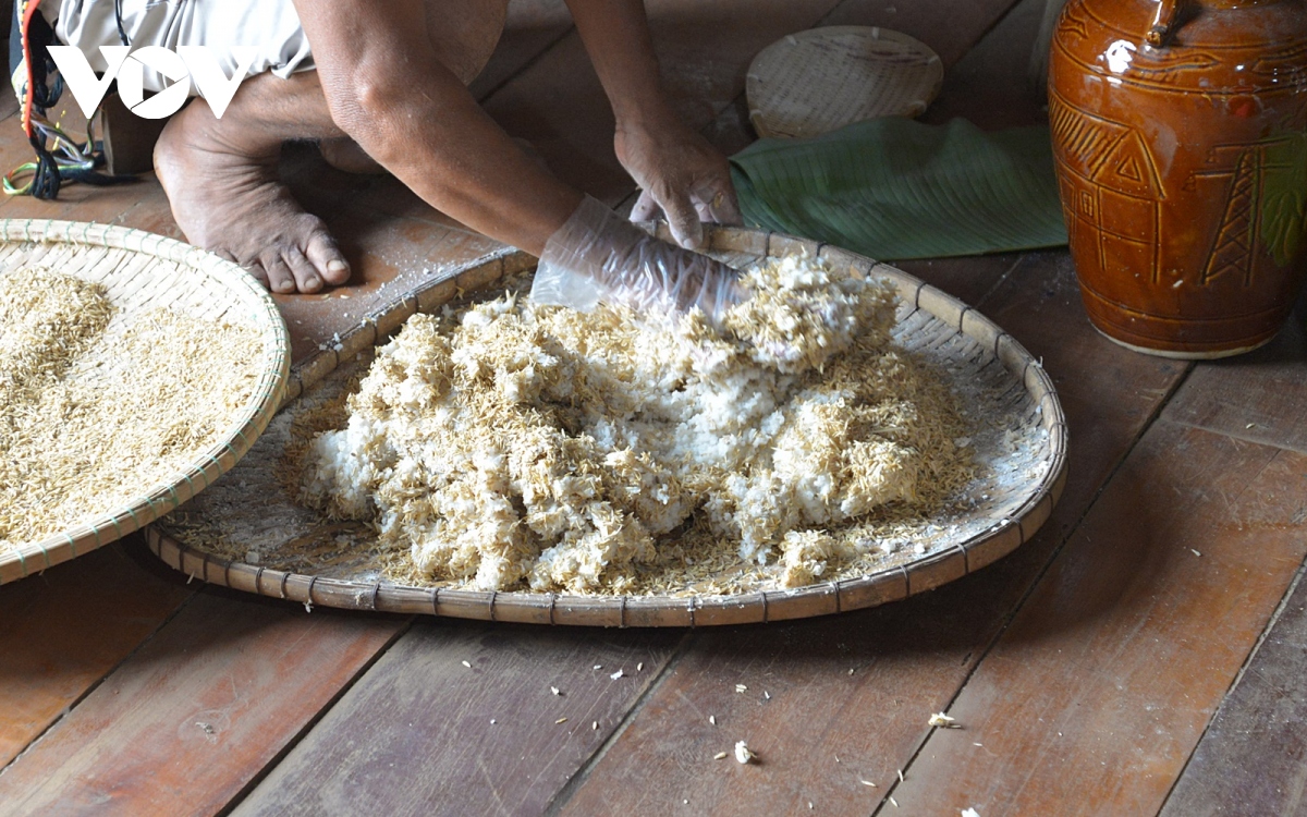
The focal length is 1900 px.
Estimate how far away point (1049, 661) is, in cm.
144.0
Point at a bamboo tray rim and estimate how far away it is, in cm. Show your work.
Location: (661, 608)
Opposite edges: (151, 549), (1060, 438)
Size in pixels = sqrt((1060 - 151)^2 + (549 - 438)^2) = 916 px
Actual size ≈ 69.1 cm
Distance from the camera = focal length * actual size / size in pixels = 1900 * 69.1 / 916 = 143.3 cm
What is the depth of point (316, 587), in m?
1.440
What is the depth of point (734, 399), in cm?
153.2
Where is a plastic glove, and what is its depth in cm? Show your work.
Location: (627, 269)
Opposite edges: (541, 254), (743, 293)
Size in pixels = sqrt((743 - 541)^2 + (293 - 254)^2) = 206 px
Actual size ≈ 17.2 cm
Distance from the camera = focal length * actual size / size in pixels = 1900 * 17.2 / 206 = 158.6 cm
